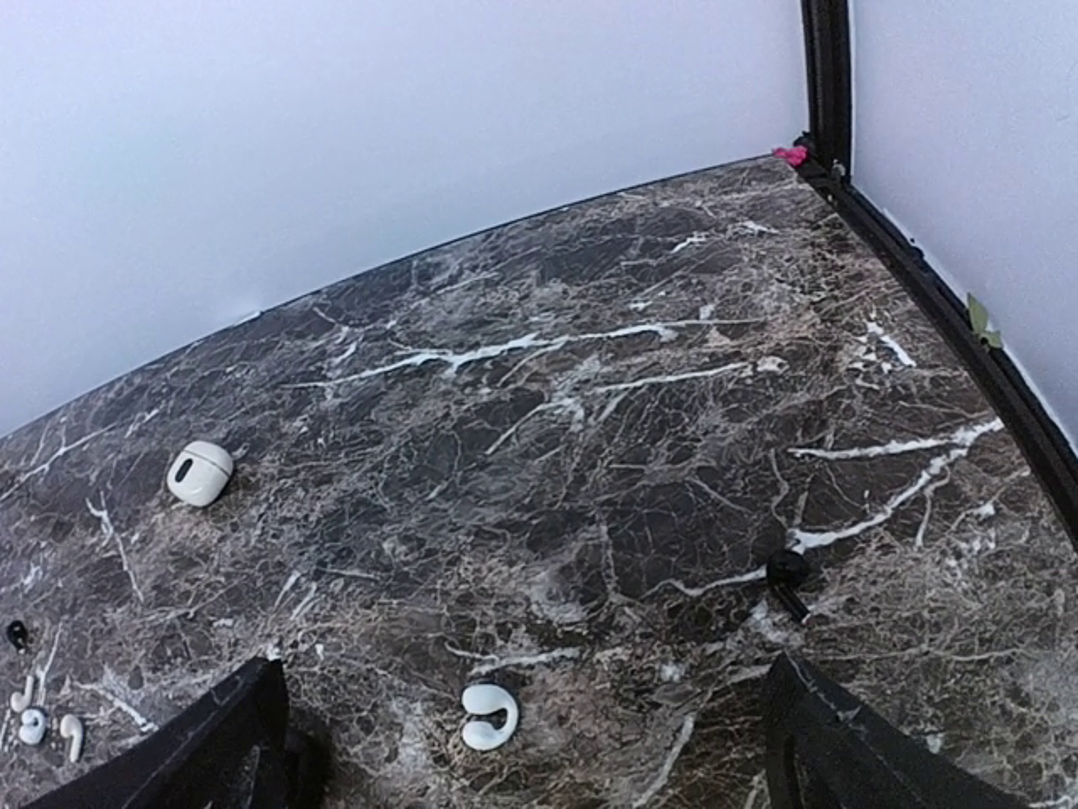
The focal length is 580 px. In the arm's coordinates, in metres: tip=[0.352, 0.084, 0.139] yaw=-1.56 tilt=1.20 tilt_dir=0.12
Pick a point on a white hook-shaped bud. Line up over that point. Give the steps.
White hook-shaped bud: at (490, 715)
Going straight down, the gripper lands at: (624, 767)
Offset right in the picture ~ -0.053 m
Offset up in the picture ~ 0.026 m
Picture right, in the arm's axes = (cos(yaw), sin(yaw)) = (cos(-1.56), sin(-1.56)) = (0.011, -1.000)
Picture up, in the arm's axes = (-sin(yaw), cos(yaw)) = (1.000, 0.011)
Move = offset right * picture right + offset up * picture up = -0.053 * (0.011, -1.000) + 0.026 * (1.000, 0.011) = (0.025, 0.053) m
New position = tip + move = (0.352, 0.084) + (0.025, 0.053) = (0.377, 0.137) m
Distance to move = sqrt(0.025**2 + 0.053**2) = 0.059 m
Already lined up (within 0.02 m)? 0.059 >= 0.02, so no
